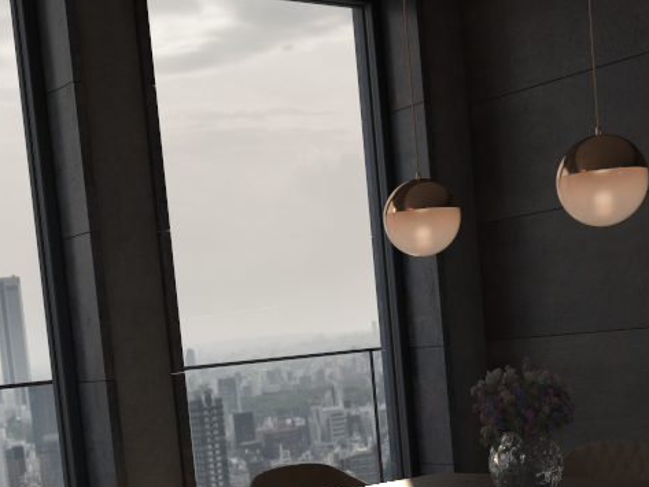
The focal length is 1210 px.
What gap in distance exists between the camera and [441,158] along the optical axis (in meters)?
6.27

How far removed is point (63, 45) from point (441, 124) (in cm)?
206

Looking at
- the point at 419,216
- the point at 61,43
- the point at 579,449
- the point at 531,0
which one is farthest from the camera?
the point at 531,0

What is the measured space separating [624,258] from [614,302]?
0.21 metres

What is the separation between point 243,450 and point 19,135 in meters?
1.73

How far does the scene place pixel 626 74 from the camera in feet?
18.6

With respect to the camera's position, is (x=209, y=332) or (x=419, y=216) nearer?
(x=419, y=216)

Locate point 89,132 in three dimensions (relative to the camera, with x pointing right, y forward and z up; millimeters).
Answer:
(-952, 5044, 442)

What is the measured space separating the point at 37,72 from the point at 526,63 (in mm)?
2354

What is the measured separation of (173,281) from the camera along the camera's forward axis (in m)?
5.17

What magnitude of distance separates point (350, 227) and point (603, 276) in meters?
1.27

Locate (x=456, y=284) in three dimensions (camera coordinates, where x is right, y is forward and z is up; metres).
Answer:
(0.67, 6.24, -0.21)

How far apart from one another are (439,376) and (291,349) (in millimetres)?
798

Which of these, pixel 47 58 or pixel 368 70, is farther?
pixel 368 70

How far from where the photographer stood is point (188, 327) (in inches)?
218

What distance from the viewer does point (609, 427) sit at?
18.7ft

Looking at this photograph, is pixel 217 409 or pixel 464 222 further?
pixel 464 222

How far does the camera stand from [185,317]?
18.1 feet

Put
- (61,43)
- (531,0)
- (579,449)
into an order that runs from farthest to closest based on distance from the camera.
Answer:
(531,0) > (61,43) > (579,449)

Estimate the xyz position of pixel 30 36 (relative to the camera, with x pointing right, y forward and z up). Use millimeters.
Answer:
(-1212, 5193, 839)

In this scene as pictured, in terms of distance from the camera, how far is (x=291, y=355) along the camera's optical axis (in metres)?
5.87

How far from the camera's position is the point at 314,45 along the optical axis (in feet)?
20.3

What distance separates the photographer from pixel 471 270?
20.7ft
